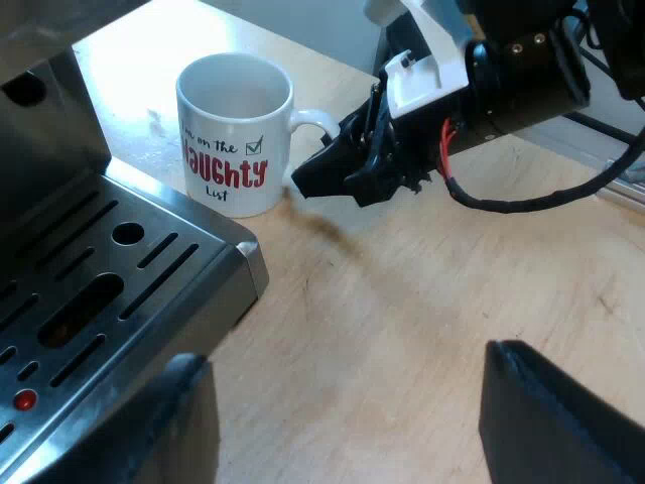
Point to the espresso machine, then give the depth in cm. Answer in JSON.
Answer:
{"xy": [40, 121], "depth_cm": 35.0}

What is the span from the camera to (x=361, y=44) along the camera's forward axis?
1.351 m

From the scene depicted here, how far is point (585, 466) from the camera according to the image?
0.078 metres

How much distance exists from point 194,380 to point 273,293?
32.7 centimetres

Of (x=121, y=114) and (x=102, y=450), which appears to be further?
(x=121, y=114)

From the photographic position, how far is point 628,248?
1.642ft

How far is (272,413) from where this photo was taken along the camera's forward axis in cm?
37.2

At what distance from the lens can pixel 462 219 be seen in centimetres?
50.1

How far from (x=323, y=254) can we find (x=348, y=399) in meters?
0.119

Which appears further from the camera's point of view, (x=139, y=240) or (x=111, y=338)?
(x=139, y=240)

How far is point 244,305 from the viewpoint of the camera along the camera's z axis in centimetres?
39.8

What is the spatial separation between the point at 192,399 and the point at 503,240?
42.2 cm

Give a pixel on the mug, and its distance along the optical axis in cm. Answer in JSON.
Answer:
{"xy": [234, 131], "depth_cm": 40.3}

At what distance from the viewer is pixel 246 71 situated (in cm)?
45.5

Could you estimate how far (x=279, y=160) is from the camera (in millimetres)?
446

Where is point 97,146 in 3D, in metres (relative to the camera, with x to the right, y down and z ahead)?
(-0.153, -0.073, 0.403)

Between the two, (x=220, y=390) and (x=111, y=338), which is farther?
(x=220, y=390)

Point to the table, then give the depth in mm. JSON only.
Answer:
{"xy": [432, 303], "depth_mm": 442}

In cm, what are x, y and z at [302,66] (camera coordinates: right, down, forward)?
(-2.8, -19.2, 61.5)

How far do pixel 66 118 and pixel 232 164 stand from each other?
4.26 inches
